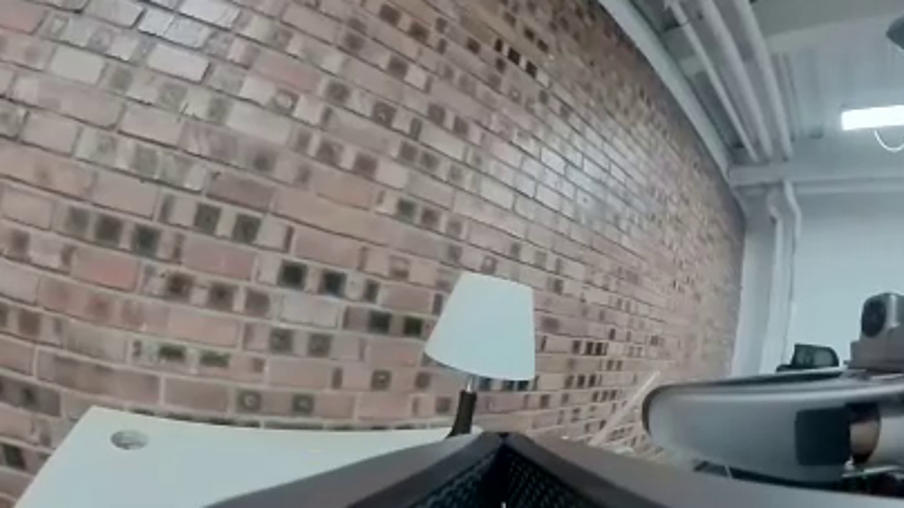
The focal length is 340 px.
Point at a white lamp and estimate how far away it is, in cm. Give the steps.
Pixel: (482, 334)
Endpoints: (430, 356), (533, 351)
Size in the image = sqrt((533 - 430)^2 + (356 - 351)^2) = 103 px
Actual size: about 18.4 cm
Depth = focal length * actual size / size in the image = 340 * 18.4 / 103 = 60.7 cm
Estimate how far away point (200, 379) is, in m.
0.453
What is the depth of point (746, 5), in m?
1.098
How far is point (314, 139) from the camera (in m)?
0.571
